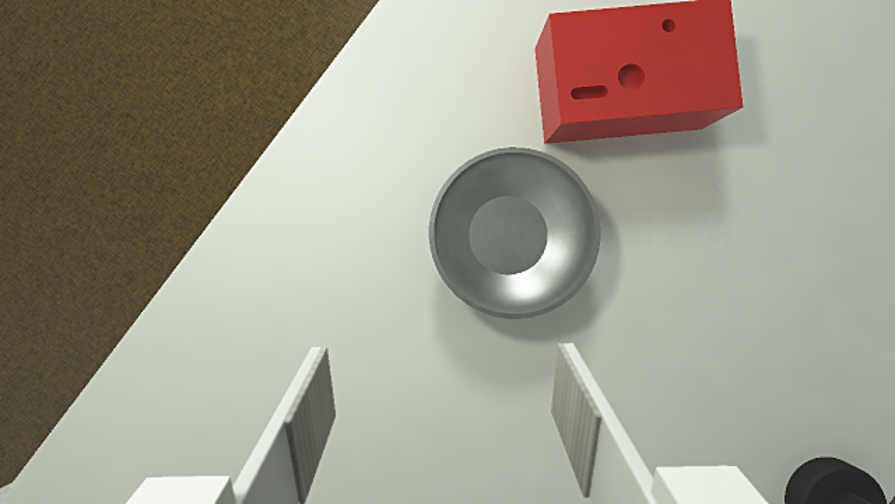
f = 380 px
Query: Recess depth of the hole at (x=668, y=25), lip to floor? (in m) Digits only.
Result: 0.010
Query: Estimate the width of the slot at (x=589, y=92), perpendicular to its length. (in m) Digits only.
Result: 0.011
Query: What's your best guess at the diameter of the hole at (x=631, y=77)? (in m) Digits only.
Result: 0.025
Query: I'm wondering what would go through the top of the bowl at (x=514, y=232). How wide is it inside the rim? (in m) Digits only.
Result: 0.156
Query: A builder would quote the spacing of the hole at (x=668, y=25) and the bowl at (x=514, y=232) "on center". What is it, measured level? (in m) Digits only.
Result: 0.240
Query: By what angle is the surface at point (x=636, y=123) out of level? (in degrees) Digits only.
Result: 90
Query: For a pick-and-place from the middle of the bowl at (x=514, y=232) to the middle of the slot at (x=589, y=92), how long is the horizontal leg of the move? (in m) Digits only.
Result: 0.146
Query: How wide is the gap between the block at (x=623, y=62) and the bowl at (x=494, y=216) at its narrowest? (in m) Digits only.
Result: 0.025
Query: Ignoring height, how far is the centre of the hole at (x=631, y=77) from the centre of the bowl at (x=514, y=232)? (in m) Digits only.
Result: 0.180
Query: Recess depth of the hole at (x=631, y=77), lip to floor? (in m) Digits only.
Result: 0.009
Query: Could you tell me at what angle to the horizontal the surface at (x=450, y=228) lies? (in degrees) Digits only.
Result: 39
